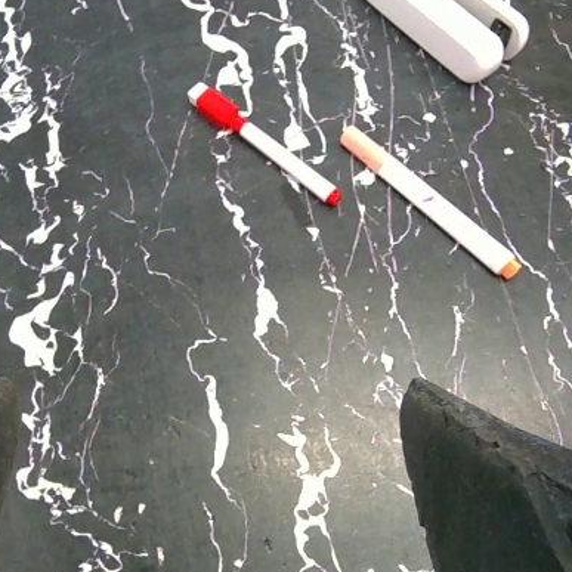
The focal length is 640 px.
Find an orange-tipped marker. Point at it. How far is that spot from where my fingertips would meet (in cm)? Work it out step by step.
Where the fingertips would meet: at (207, 392), depth ≈ 14.9 cm
Orange-tipped marker: at (497, 257), depth ≈ 33.2 cm
Ahead = object depth - fingertip depth = 33.2 - 14.9 = 18.3 cm
Right of the fingertips ≈ 14.8 cm
Down from the fingertips ≈ -4.8 cm
Distance = √(ahead² + right² + down²) = √(18.3² + 14.8² + (-4.8)²) = 24.0 cm
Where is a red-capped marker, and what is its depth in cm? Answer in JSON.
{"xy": [213, 104], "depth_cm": 37.6}
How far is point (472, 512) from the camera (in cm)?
10.9
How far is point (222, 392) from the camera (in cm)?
32.8
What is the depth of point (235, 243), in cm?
35.6
